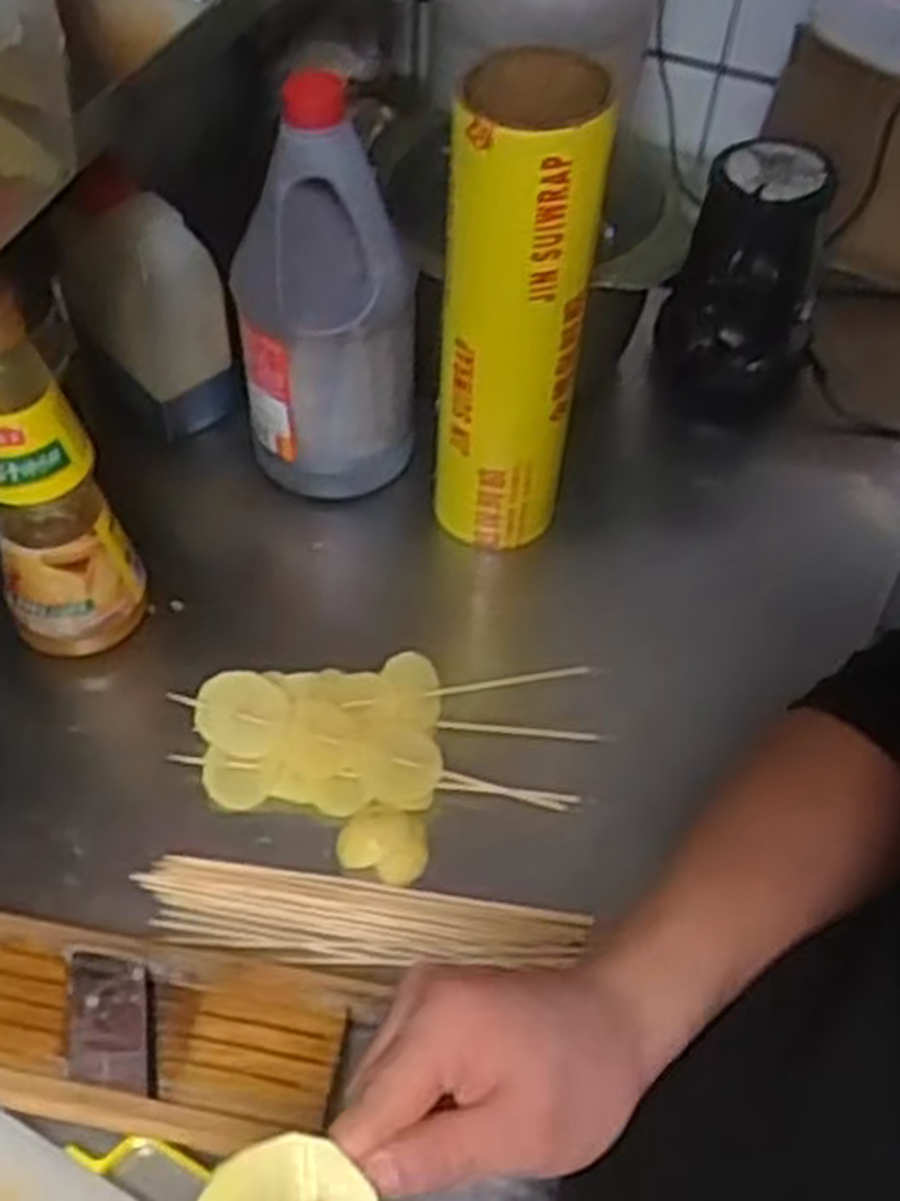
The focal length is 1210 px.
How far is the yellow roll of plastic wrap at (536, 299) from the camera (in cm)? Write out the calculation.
Edge pixels: (546, 50), (467, 545)
Actual size: about 31.4 cm
Size in pixels = sqrt((546 - 467)^2 + (545 - 50)^2) = 501 px
Distance from the camera = focal length * actual size / size in pixels = 1210 * 31.4 / 501 = 75.8 cm
